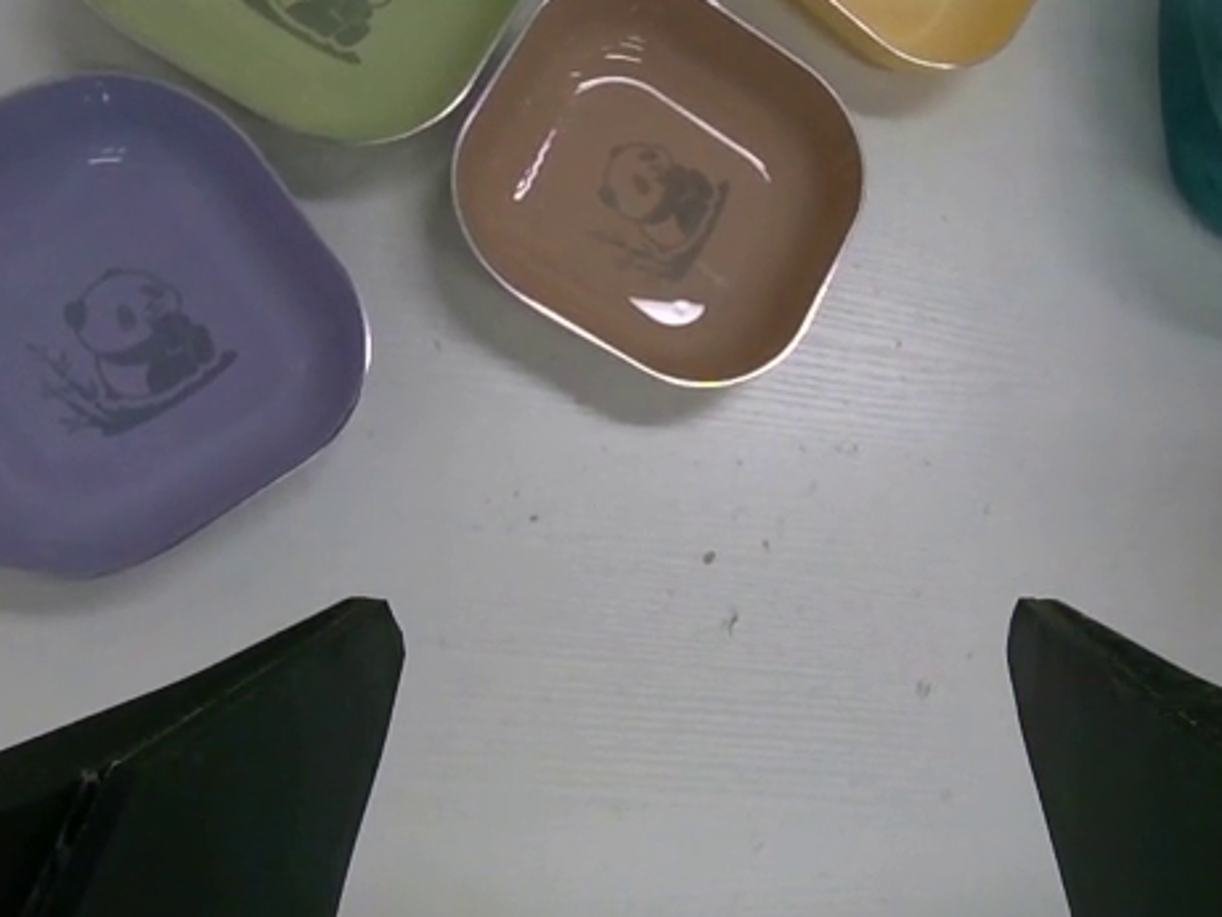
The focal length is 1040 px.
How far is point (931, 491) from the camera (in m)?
0.445
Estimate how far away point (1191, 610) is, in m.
0.484
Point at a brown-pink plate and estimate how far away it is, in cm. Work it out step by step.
Pixel: (658, 168)
Edges: (496, 79), (828, 278)
Span in pixels = √((828 - 496)² + (278 - 79)²) = 387 px
Actual span ≈ 14.4 cm
Depth = focal length × actual span / span in pixels = 1040 × 14.4 / 387 = 38.7 cm
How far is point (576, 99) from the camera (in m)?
0.410
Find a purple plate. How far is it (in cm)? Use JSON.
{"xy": [128, 332], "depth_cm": 34.9}
